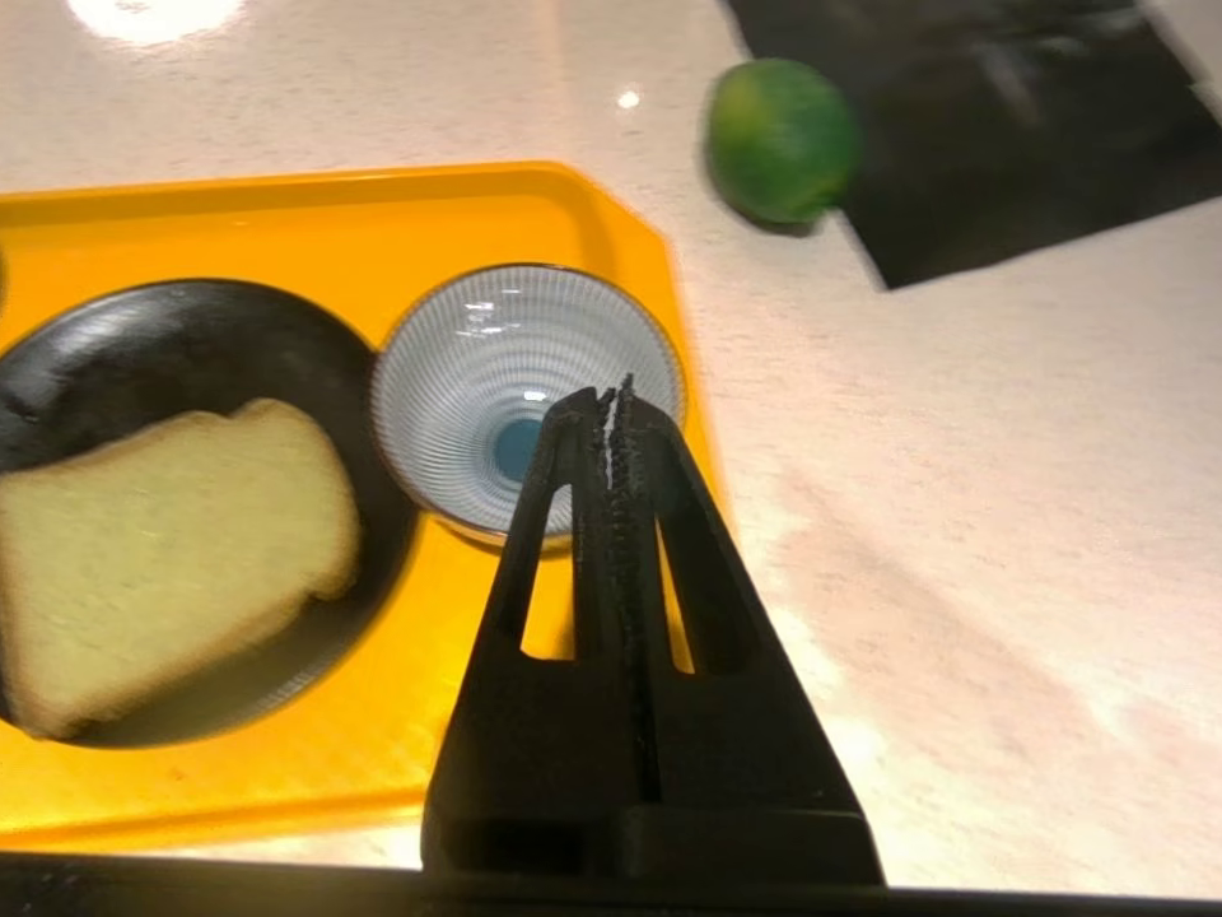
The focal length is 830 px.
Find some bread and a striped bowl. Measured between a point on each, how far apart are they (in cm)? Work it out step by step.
Bread: pixel (162, 543), depth ≈ 31.0 cm
Striped bowl: pixel (525, 333), depth ≈ 34.1 cm
Difference in the image plane ≈ 16.0 cm
Depth difference = 34.1 - 31.0 = 3.1 cm
Distance = √(difference in the image plane² + depth difference²) = √(16.0² + 3.1²) = 16.3 cm
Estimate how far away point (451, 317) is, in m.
0.324
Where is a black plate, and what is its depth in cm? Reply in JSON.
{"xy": [191, 345], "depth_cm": 36.0}
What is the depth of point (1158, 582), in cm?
34.5
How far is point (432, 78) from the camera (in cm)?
45.4
